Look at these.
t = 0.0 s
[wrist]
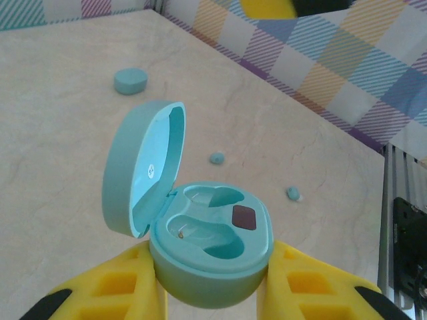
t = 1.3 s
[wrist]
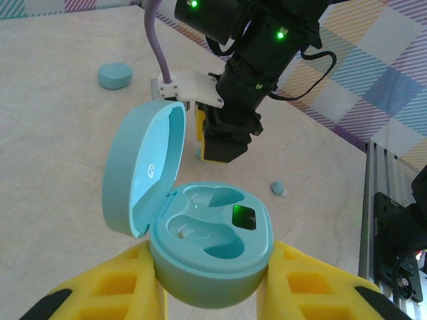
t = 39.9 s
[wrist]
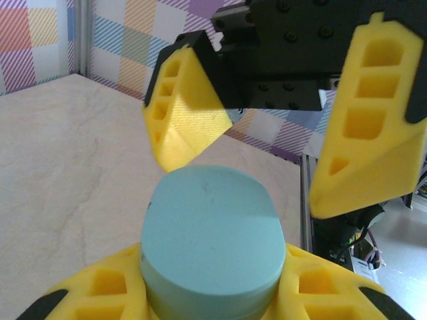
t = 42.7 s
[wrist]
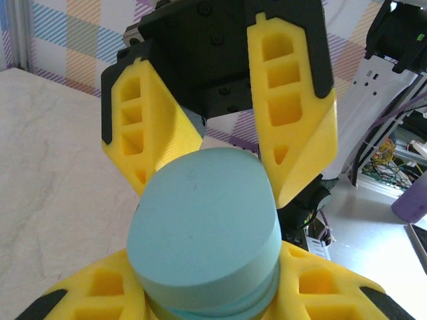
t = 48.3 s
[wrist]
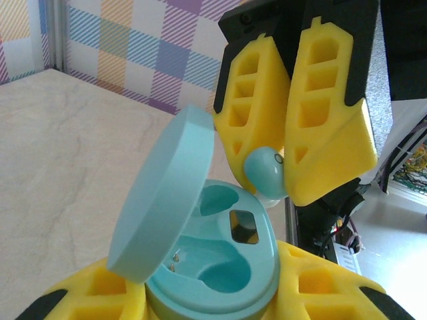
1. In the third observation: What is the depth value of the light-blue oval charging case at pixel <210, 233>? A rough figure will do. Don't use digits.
Sixty-seven millimetres.
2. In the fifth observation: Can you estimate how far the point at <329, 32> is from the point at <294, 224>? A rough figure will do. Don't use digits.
Four hundred eighty-one millimetres.
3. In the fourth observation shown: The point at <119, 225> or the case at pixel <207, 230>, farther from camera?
The point at <119, 225>.
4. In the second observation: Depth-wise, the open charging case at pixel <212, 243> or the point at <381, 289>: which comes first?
The open charging case at pixel <212, 243>.
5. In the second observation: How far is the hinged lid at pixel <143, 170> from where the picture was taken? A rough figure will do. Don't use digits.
Ninety-two millimetres.
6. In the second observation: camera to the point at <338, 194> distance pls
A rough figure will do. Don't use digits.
Four hundred seventy-two millimetres.
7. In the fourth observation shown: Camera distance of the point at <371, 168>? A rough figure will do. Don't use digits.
Eight hundred seventy-four millimetres.
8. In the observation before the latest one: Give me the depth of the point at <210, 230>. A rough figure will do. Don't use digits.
Sixty-five millimetres.
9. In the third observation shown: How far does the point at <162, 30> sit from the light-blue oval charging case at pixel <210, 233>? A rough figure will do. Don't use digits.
Seven hundred sixty-eight millimetres.
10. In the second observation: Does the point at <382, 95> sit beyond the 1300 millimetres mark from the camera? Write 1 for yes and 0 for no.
0
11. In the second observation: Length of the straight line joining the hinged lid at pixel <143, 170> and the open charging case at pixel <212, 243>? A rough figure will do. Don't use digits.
Thirty-five millimetres.
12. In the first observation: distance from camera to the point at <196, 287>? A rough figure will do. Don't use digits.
Sixty-eight millimetres.
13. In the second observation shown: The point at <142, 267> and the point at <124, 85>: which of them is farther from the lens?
The point at <124, 85>.
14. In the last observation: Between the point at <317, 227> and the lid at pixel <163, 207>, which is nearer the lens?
The lid at pixel <163, 207>.
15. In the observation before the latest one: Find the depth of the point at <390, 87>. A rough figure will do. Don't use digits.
Three hundred fifty-eight millimetres.
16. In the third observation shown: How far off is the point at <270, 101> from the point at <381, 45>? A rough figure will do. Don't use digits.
Eighty-five millimetres.
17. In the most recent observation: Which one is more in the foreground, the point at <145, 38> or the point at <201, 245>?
The point at <201, 245>.
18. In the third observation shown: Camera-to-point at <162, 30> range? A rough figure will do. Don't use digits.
Seven hundred twenty-one millimetres.
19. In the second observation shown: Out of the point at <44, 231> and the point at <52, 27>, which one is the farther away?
The point at <52, 27>.
